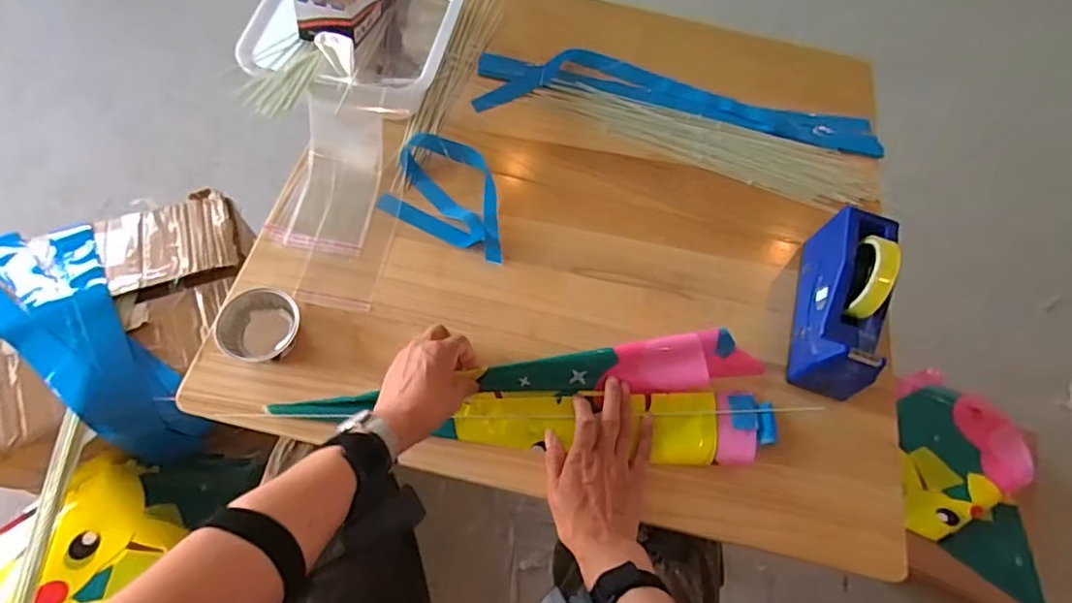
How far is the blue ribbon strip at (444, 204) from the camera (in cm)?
72.7
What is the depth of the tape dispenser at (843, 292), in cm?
64.1
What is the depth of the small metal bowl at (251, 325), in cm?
61.0
